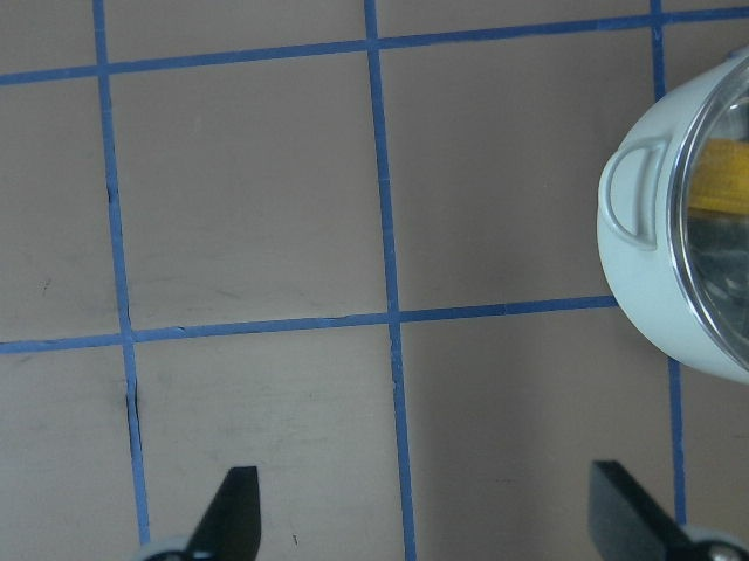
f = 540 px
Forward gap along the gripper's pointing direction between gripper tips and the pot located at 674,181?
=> Approximately 18.3 centimeters.
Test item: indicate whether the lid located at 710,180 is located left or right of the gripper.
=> right
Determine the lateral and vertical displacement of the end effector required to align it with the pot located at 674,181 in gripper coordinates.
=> The gripper should go 17.1 centimeters right and 10.1 centimeters up.
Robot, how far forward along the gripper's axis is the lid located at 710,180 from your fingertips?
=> That'd be 22.0 centimeters.
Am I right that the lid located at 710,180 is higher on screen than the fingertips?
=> Yes.
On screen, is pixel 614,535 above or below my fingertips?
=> In the image, pixel 614,535 is below the fingertips.
